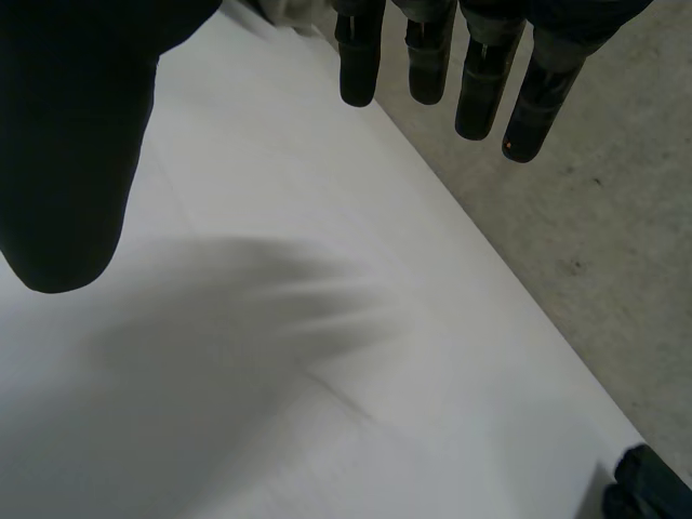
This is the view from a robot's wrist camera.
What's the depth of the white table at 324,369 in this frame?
211 millimetres.
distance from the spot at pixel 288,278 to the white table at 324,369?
56 millimetres.
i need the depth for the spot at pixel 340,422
195 millimetres.
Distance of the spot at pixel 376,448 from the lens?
200 millimetres.
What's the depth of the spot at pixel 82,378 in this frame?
133 millimetres.
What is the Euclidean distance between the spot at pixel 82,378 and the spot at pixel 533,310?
563 millimetres.
